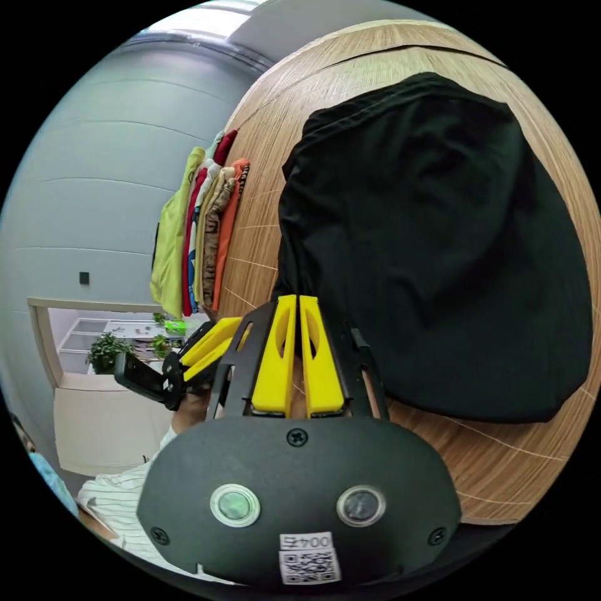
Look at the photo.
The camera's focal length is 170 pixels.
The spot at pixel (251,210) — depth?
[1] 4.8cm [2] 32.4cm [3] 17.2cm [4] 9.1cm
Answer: [2] 32.4cm
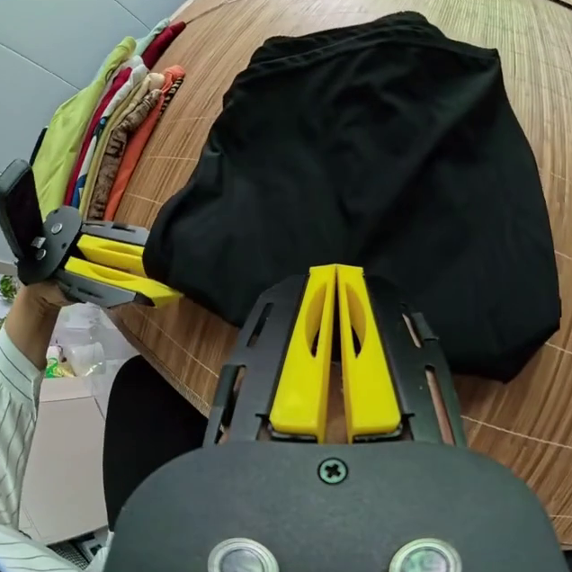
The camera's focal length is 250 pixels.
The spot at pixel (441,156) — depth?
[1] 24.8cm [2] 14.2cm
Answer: [2] 14.2cm
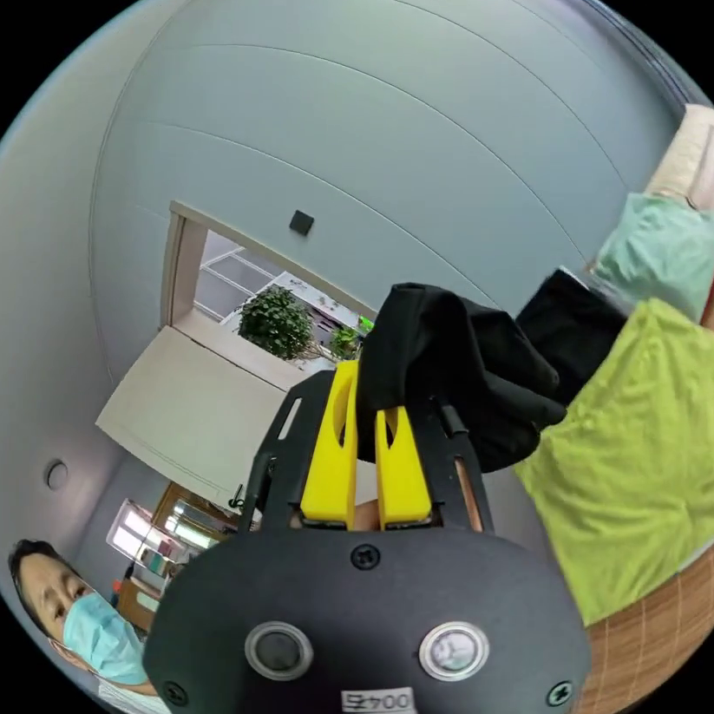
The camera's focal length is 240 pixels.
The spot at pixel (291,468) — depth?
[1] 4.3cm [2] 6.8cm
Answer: [2] 6.8cm
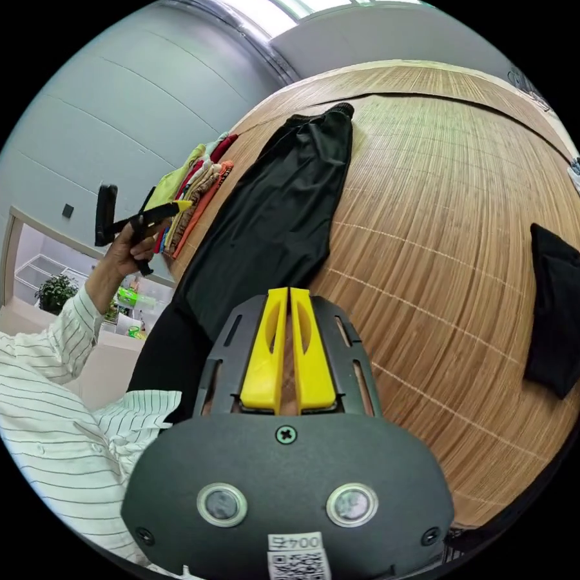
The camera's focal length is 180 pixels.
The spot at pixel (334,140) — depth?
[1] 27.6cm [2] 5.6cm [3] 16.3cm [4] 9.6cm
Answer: [1] 27.6cm
